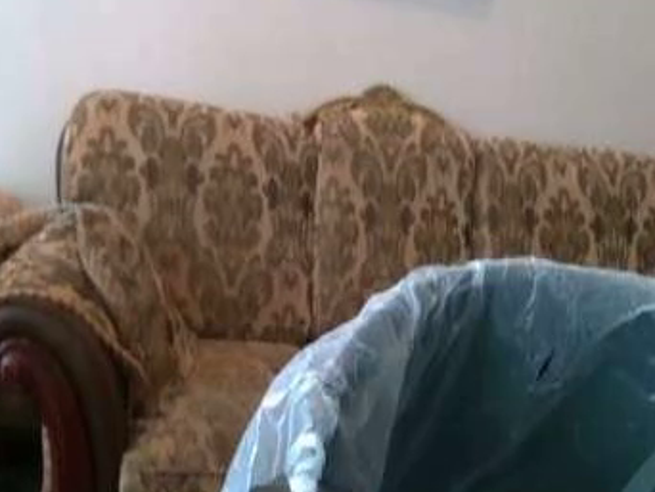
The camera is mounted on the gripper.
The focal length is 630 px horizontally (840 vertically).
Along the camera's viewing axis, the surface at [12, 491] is 1.721 meters out.
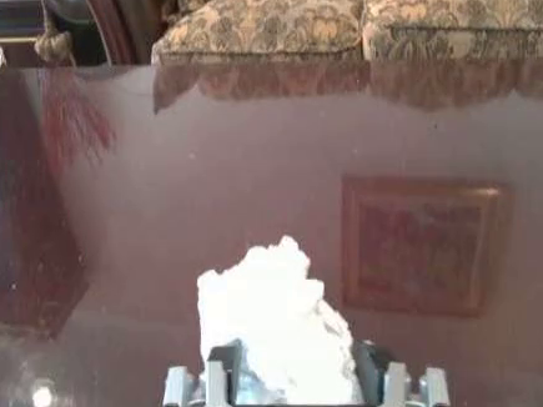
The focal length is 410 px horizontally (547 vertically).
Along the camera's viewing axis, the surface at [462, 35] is 0.863 meters out.
